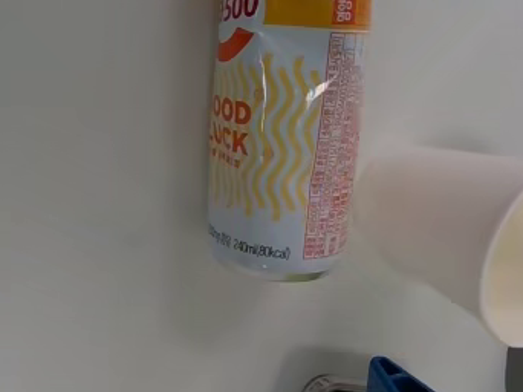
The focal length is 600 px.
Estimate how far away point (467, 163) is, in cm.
23.6
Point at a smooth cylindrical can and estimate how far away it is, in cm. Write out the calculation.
Location: (285, 71)
Opposite edges: (215, 62), (361, 81)
Size in the image = √((361 - 215)² + (81 - 62)²) = 147 px
Actual size ≈ 4.9 cm
Distance from the camera = focal length × actual size / size in the image = 600 × 4.9 / 147 = 20.0 cm
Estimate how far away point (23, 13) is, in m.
0.20
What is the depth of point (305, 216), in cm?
20.3
